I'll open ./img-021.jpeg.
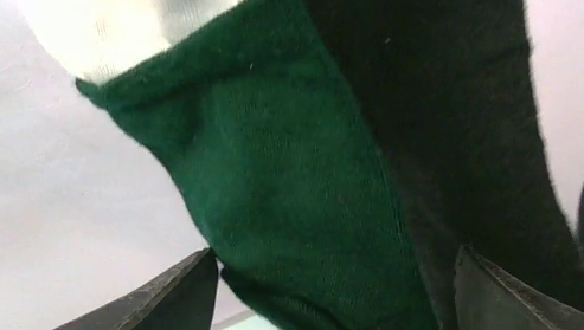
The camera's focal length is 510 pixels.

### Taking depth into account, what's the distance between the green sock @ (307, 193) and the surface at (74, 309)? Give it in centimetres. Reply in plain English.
I'd say 48.8 cm.

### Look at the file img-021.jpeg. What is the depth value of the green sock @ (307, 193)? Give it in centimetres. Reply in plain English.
Close to 12.6 cm.

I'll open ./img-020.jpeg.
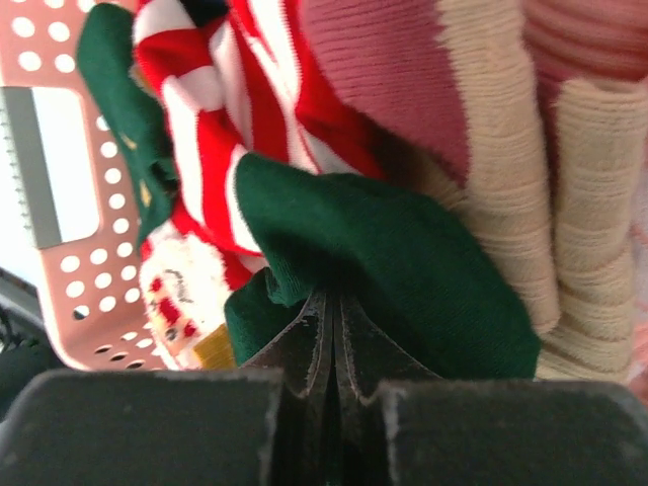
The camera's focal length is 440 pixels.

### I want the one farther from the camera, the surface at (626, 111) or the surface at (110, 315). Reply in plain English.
That would be the surface at (110, 315).

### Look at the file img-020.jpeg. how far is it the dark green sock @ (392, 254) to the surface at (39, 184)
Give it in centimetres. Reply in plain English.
About 20.8 cm apart.

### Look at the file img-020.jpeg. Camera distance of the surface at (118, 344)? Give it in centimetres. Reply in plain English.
Looks like 24.4 cm.

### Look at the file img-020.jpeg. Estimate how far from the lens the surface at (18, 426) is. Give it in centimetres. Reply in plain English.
3.2 cm, roughly.

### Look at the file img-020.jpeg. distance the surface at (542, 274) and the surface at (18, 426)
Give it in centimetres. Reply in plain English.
That's roughly 9.0 cm.

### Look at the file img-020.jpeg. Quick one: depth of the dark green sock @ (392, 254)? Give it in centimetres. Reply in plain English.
It's about 9.2 cm away.

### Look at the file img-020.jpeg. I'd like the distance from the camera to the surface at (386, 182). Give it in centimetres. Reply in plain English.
Around 10.4 cm.

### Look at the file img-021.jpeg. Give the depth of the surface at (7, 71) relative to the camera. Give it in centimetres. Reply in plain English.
Its depth is about 44.6 cm.

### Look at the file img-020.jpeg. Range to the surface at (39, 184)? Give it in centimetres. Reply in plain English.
Approximately 22.4 cm.

